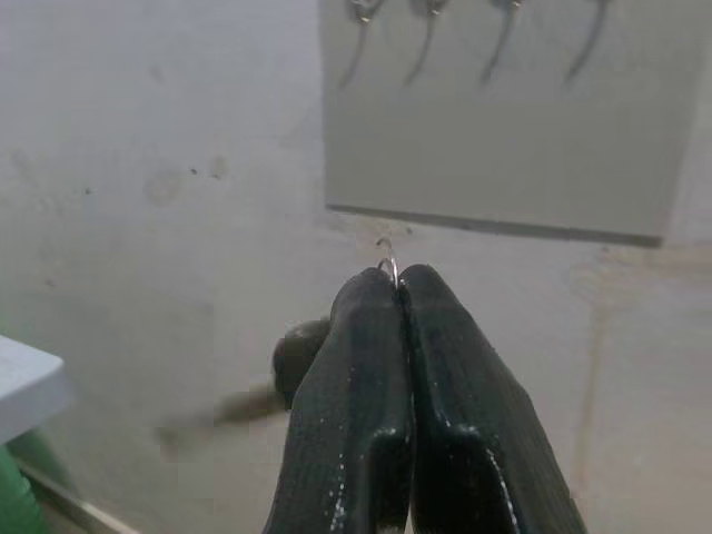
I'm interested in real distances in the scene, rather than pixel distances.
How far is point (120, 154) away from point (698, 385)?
65.4cm

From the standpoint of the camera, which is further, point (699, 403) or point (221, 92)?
point (221, 92)

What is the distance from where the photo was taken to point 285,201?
1.555ft

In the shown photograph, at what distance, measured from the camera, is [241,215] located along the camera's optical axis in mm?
507

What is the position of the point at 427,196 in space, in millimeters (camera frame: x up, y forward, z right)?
(59, 399, 64)

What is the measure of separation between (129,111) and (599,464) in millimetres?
630

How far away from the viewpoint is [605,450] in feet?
1.280

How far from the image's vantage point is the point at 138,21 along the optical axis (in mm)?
496

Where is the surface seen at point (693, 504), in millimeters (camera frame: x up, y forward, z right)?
(-200, 368, 279)

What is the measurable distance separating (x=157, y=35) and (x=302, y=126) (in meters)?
0.210

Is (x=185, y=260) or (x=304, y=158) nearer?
(x=304, y=158)

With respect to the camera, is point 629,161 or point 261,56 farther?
point 261,56

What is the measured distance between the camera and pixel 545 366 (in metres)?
0.394

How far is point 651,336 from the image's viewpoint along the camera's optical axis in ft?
1.138

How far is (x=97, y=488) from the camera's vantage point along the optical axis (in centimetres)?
88.9

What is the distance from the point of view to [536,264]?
37.2 centimetres

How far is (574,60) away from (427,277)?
305 millimetres
